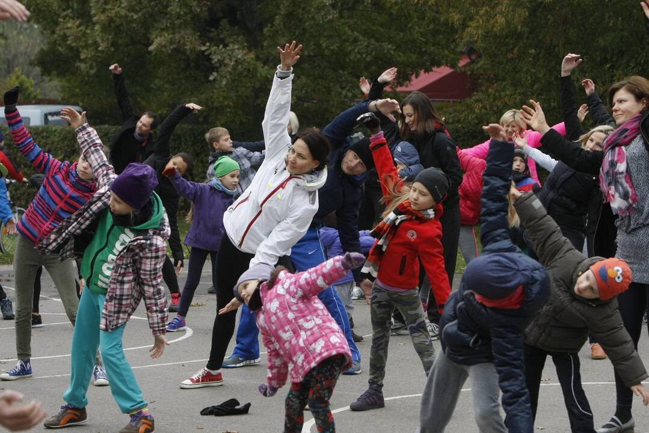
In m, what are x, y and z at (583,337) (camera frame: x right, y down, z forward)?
(1.49, 0.70, 5.35)

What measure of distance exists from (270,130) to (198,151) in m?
18.1

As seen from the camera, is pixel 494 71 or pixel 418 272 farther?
pixel 494 71

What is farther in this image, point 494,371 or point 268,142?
point 268,142

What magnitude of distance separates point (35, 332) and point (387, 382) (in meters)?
4.31

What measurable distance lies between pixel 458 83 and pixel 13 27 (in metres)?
39.6

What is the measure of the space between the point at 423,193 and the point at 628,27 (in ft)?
44.7

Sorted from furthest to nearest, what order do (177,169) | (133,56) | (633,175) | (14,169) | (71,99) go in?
1. (71,99)
2. (133,56)
3. (14,169)
4. (177,169)
5. (633,175)

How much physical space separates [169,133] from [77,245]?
250 cm

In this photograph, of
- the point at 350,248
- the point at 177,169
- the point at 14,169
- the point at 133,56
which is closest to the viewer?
the point at 350,248

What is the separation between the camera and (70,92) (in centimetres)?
3083

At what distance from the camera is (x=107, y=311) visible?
19.5ft

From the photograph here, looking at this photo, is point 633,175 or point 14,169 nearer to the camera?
point 633,175

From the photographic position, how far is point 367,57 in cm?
2178

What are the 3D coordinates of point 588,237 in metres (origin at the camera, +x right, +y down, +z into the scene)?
(2.36, 0.19, 8.30)

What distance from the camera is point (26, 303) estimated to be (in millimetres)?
7551

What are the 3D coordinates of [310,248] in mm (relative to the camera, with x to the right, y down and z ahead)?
(-116, 255, 7484)

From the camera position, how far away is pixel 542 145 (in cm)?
596

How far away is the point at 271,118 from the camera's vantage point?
6.48 metres

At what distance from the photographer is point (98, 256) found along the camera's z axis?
608 cm

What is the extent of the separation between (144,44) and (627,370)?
20.7 metres

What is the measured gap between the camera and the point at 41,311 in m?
11.3

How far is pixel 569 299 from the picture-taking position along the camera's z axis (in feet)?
16.9
